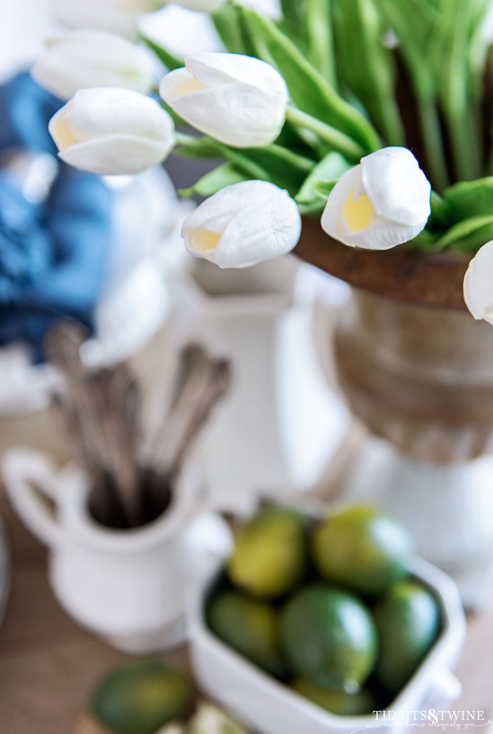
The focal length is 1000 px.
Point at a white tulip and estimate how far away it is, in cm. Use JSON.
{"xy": [229, 97], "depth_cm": 40.2}
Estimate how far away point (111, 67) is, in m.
0.466
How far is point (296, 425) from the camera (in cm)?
76.4
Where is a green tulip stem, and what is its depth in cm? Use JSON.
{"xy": [326, 134], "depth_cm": 47.1}
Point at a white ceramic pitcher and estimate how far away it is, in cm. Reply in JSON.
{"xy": [264, 379], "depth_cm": 72.7}
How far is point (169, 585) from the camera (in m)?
0.633
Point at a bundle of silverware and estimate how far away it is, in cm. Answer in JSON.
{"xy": [120, 427], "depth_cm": 58.9}
